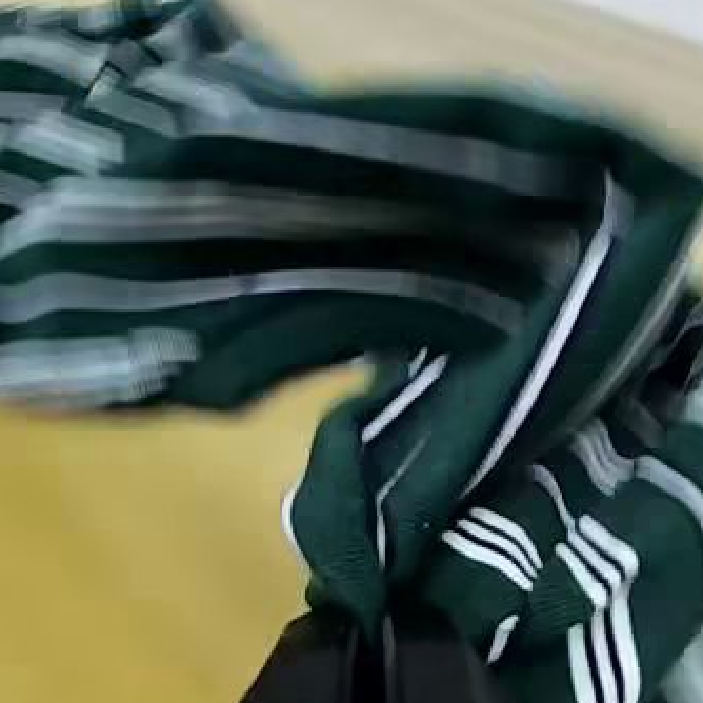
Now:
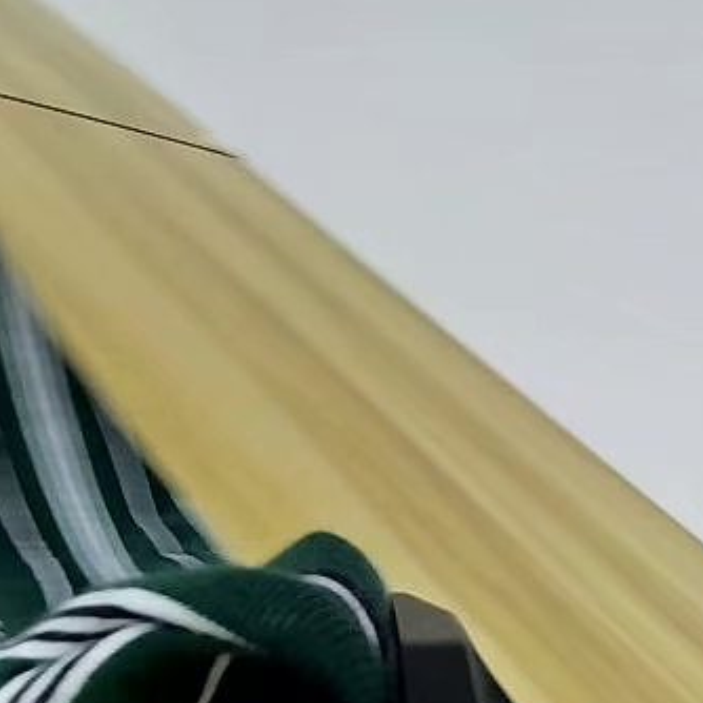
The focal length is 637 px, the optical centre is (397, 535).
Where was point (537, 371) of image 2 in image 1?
out of view
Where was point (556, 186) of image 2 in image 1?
out of view
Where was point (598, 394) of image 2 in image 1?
out of view
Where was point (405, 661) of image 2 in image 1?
on the gripper
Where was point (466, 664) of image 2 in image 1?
on the gripper
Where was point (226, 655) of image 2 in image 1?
on the gripper
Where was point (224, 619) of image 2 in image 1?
on the gripper
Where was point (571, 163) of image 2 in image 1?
out of view
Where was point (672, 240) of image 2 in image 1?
out of view
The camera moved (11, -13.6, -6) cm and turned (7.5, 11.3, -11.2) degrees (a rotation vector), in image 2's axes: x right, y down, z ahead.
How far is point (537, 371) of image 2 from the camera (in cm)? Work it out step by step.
Same point in image 1: out of view, so can't triangulate
Depth by eye ~ 56.2 cm
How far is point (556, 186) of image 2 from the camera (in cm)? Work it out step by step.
Same point in image 1: out of view, so can't triangulate
Depth by eye ~ 50.7 cm
